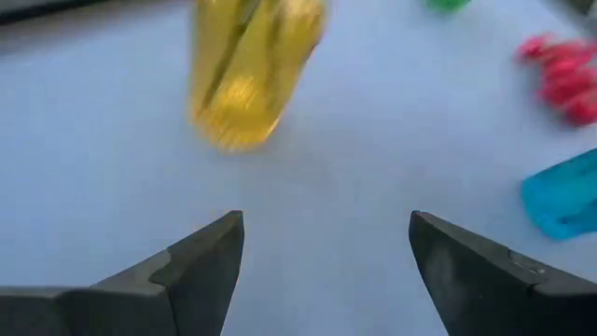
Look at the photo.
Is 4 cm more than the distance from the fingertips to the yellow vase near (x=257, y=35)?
No
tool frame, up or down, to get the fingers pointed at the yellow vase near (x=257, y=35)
Up
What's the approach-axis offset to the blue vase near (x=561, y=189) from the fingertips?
About 5.3 in
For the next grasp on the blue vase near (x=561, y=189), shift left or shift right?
Right
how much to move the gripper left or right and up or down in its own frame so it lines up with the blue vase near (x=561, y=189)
8.1 in to the right / 1.8 in down
